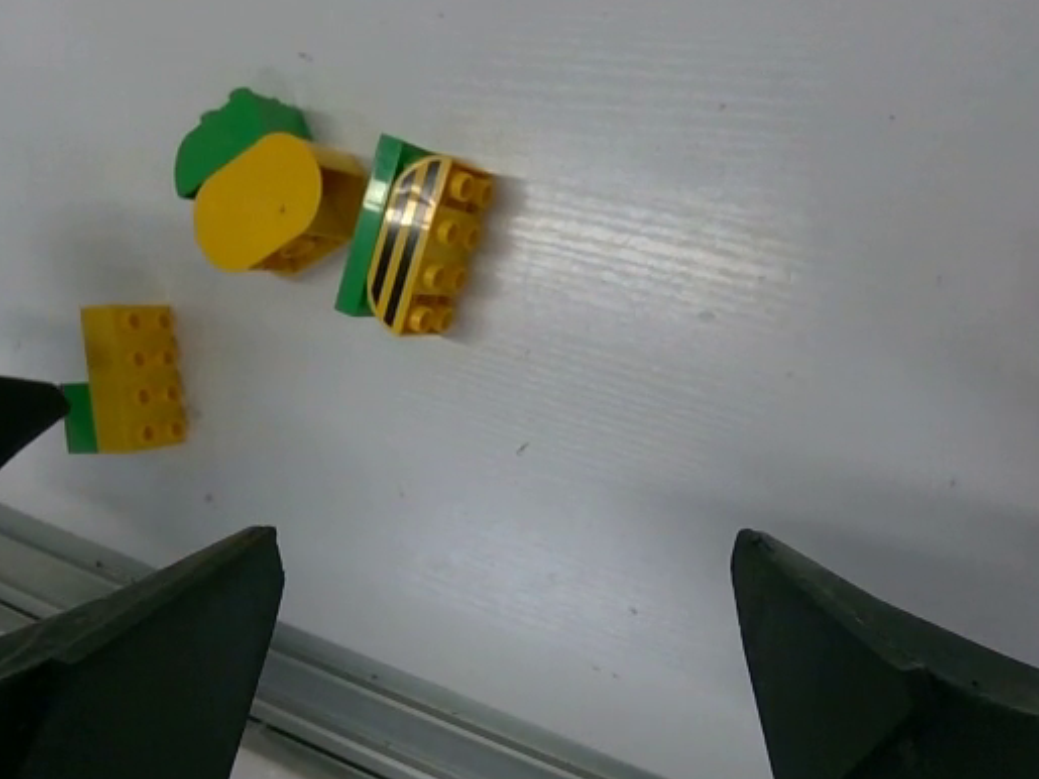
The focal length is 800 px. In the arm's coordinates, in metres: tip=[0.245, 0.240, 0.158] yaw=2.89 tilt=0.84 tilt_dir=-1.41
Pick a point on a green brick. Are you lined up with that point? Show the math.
Green brick: pixel (392, 156)
Going straight down, the gripper lands at: (685, 459)
Offset right in the image ≈ -0.094 m
Offset up in the image ≈ 0.103 m
Image right, in the arm's axes = (cos(yaw), sin(yaw)) = (cos(2.89), sin(2.89)) = (-0.969, 0.249)
Image up, in the arm's axes = (-sin(yaw), cos(yaw)) = (-0.249, -0.969)
Move = offset right × image right + offset up × image up = -0.094 × (-0.969, 0.249) + 0.103 × (-0.249, -0.969) = (0.065, -0.123) m
Goal = tip + move = (0.245, 0.240) + (0.065, -0.123) = (0.310, 0.117) m
Length of the move = √(0.065² + (-0.123)²) = 0.139 m
Lined up (within 0.02 m)? 0.139 ≥ 0.02, so no
